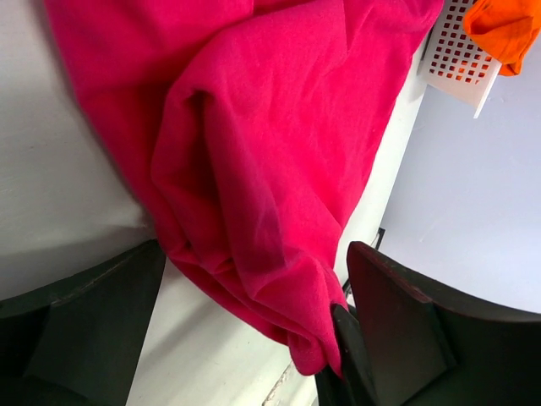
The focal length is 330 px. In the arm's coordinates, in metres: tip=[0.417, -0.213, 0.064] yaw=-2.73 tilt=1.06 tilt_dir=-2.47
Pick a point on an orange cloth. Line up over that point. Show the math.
Orange cloth: at (504, 27)
Going straight down, the gripper lands at: (254, 245)
Gap right in the image ~ 0.435 m
Gap up in the image ~ 0.037 m
Image right, in the arm's axes = (cos(yaw), sin(yaw)) = (cos(-2.73), sin(-2.73)) = (-0.916, -0.400)
Image up, in the arm's axes = (-sin(yaw), cos(yaw)) = (0.400, -0.916)
Move = gap right * image right + gap up * image up = 0.435 * (-0.916, -0.400) + 0.037 * (0.400, -0.916) = (-0.384, -0.208) m
New position = tip + move = (0.417, -0.213) + (-0.384, -0.208) = (0.033, -0.421) m
Length of the move = sqrt((-0.384)**2 + (-0.208)**2) = 0.437 m
Lined up to begin with (within 0.02 m)? 0.437 >= 0.02, so no
